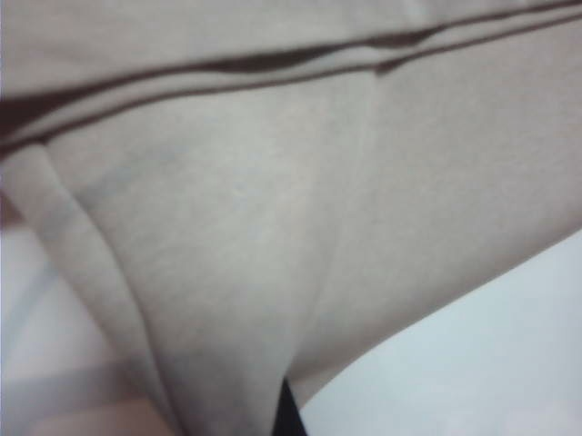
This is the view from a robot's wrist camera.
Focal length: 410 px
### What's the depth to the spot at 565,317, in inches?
5.7

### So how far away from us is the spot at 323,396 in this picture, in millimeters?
122

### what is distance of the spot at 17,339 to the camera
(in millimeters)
99

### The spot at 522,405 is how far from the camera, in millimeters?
142

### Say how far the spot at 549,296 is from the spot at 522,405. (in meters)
0.038

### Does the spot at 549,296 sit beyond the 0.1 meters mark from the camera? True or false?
true

